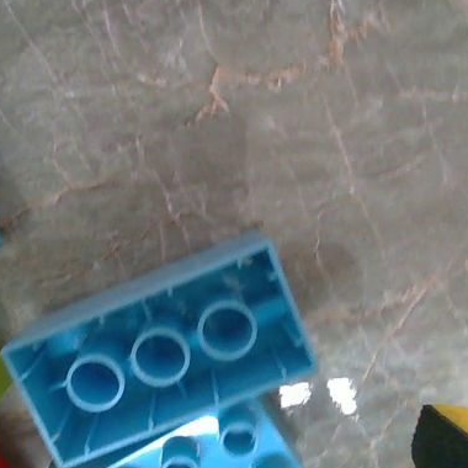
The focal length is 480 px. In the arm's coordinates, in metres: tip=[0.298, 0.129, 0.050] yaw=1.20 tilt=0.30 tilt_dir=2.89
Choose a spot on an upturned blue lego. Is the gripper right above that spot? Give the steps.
Upturned blue lego: at (155, 361)
Going straight down, the gripper lands at: (189, 386)
Gap right in the picture ≈ -0.008 m
Gap up in the picture ≈ 0.006 m
Picture right, in the arm's axes = (cos(yaw), sin(yaw)) = (cos(1.20), sin(1.20)) = (0.362, 0.932)
Picture up, in the arm's axes = (-sin(yaw), cos(yaw)) = (-0.932, 0.362)
Move = gap right * picture right + gap up * picture up = -0.008 * (0.362, 0.932) + 0.006 * (-0.932, 0.362) = (-0.008, -0.005) m
Target = tip + move = (0.298, 0.129) + (-0.008, -0.005) = (0.290, 0.124) m
Length of the move = sqrt((-0.008)^2 + (-0.005)^2) = 0.009 m
Lined up (within 0.02 m)? 0.009 < 0.02, so yes
